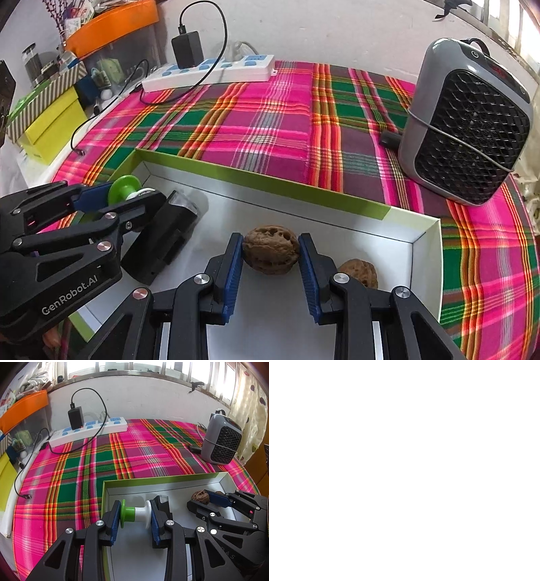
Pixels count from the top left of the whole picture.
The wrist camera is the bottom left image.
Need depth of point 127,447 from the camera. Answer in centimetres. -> ~23.4 centimetres
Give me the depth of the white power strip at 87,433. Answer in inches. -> ~10.1 inches
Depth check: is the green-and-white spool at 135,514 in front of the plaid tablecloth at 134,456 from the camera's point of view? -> yes
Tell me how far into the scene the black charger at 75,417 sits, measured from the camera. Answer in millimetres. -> ~228 millimetres
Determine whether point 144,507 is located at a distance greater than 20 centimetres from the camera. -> no
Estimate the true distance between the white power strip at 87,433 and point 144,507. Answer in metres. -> ~0.260 metres
